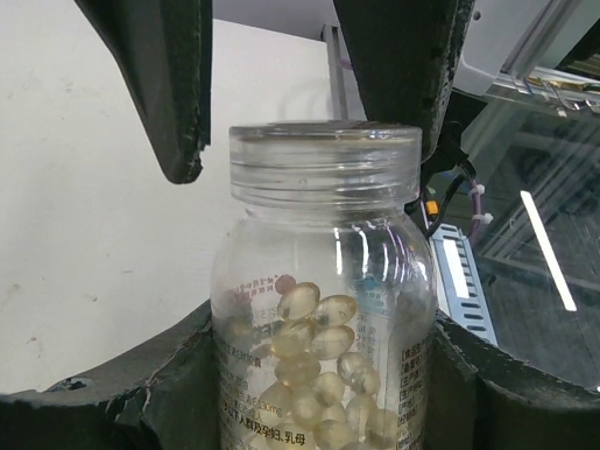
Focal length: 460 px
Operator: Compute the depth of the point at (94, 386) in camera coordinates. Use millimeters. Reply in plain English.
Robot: Seen from the camera, the point at (94, 386) lies at a depth of 72 millimeters.
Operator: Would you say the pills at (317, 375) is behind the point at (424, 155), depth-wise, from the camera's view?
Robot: No.
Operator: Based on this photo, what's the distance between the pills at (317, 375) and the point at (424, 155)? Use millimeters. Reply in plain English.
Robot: The actual distance between the pills at (317, 375) and the point at (424, 155) is close to 58 millimeters.
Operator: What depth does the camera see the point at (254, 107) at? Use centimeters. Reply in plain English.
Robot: The estimated depth of the point at (254, 107) from the camera is 48.6 centimeters.
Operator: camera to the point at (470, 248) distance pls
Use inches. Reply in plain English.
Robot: The estimated depth of the point at (470, 248) from the camera is 17.0 inches.
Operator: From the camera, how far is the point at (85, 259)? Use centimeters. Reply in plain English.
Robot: The depth of the point at (85, 259) is 33.5 centimeters.
